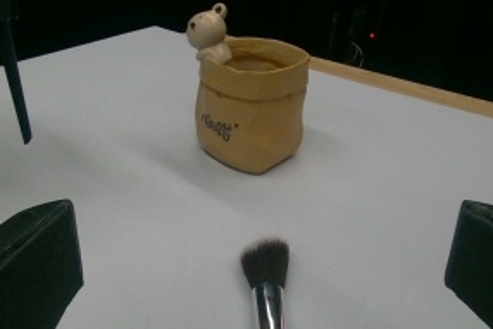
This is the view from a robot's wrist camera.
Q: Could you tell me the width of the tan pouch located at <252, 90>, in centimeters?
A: 7.6cm.
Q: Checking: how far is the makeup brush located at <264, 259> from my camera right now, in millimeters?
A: 194mm.
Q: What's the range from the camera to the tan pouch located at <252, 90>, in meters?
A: 0.237m.
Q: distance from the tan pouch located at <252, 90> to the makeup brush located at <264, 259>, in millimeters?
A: 110mm.
